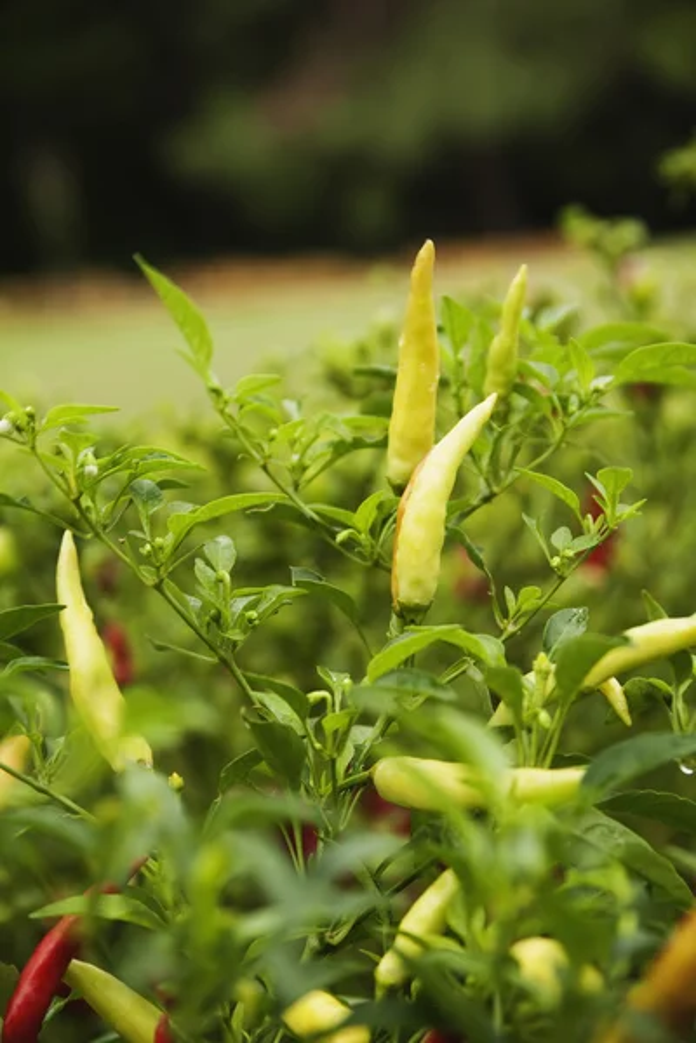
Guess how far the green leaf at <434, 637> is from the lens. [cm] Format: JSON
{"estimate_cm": 57.4}
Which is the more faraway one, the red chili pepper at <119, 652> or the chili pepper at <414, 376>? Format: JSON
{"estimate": "red chili pepper"}
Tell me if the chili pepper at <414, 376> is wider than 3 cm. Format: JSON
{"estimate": false}
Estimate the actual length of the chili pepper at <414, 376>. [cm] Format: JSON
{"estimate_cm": 7.4}
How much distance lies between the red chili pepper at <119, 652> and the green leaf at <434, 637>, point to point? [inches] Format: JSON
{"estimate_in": 17.3}
